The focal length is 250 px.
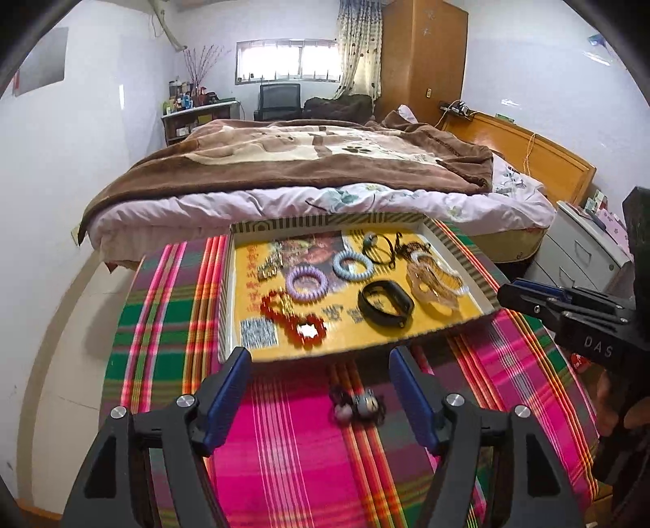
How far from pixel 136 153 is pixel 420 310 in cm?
222.0

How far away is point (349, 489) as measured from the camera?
14.7 cm

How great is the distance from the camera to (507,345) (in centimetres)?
25.0

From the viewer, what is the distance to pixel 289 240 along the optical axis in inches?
14.76

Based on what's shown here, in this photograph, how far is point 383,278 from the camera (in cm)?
32.1

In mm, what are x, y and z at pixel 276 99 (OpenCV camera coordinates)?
(-476, -1923, 2046)

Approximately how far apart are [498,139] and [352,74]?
5.512 ft

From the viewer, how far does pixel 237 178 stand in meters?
0.663

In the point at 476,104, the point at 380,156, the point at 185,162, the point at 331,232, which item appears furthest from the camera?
the point at 476,104

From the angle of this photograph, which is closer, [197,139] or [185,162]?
[185,162]

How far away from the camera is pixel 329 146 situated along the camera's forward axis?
107.4cm

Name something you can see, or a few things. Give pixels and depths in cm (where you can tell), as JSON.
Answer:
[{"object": "red bead bracelet", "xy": [292, 321]}, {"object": "shallow yellow-lined tray", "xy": [345, 298], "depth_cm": 29.2}, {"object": "brown blanket", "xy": [304, 162], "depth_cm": 80.2}, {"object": "clear bangle", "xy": [436, 284]}, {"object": "black band", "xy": [385, 302]}, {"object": "plaid cloth", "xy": [284, 467], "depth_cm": 15.9}]

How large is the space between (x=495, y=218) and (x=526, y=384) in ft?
2.427

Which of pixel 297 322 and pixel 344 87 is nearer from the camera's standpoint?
pixel 297 322

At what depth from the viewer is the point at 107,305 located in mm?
873

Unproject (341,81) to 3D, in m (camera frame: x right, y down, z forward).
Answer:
(0.198, -2.130, 1.987)

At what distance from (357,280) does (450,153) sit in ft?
4.508

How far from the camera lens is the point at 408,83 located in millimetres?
1494
